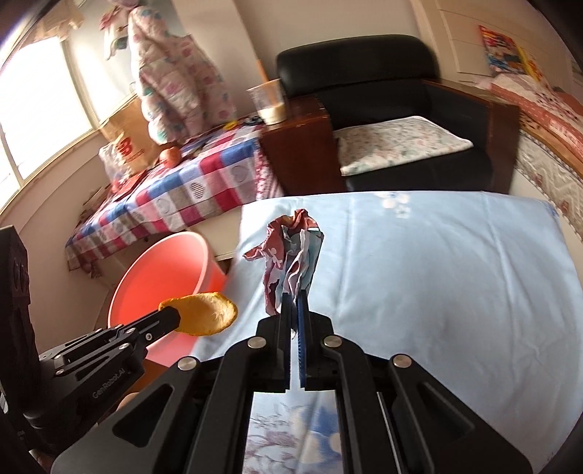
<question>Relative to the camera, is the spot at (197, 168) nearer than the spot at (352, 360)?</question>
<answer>no</answer>
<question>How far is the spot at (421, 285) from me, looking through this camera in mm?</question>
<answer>208 mm</answer>
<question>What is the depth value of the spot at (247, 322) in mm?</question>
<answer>243 mm</answer>
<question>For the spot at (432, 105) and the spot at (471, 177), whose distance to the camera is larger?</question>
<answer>the spot at (432, 105)</answer>
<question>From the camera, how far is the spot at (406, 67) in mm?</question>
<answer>728 mm</answer>
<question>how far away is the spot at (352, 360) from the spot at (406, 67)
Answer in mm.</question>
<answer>1212 mm</answer>
